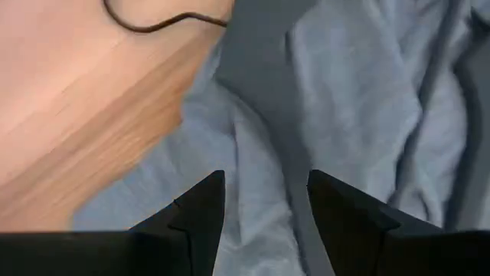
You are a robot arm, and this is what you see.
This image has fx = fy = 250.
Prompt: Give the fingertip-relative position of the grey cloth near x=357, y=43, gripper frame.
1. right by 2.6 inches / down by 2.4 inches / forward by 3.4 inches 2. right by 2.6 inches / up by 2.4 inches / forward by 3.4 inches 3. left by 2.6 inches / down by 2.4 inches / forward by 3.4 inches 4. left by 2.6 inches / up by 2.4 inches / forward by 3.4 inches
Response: 2

